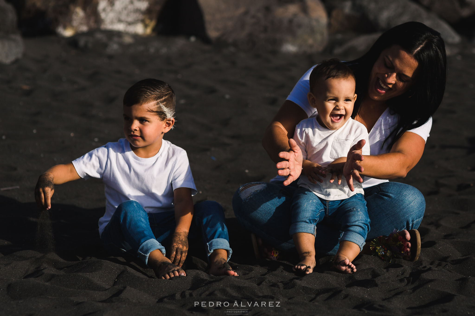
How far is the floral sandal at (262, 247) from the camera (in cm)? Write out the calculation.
Opposite edges: (251, 237), (278, 256)
True size ≈ 18.9 cm
Size in the image = √((278 - 251)² + (256 - 237)²) = 33 px
Focal length ≈ 930 px
Depth = focal length × true size / size in the image = 930 × 18.9 / 33 = 532.6 cm
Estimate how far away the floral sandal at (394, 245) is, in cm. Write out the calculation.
Opposite edges: (369, 247), (420, 244)
True size ≈ 27.8 cm
Size in the image = √((420 - 369)² + (247 - 244)²) = 51 px
Depth = focal length × true size / size in the image = 930 × 27.8 / 51 = 506.9 cm
